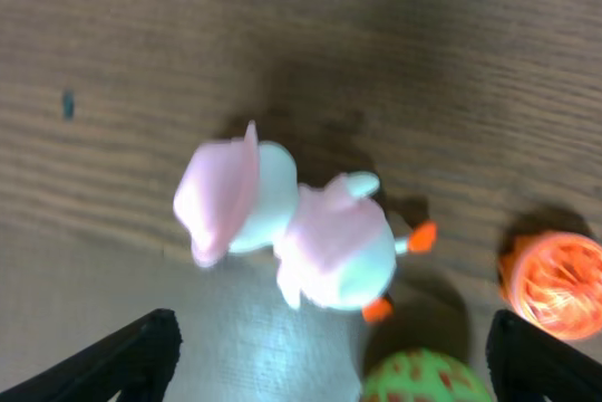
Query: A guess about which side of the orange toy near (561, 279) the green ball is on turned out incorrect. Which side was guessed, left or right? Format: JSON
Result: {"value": "right"}
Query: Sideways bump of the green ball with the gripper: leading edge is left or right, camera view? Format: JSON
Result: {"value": "right"}
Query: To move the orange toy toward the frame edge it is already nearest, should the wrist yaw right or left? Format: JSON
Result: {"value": "left"}
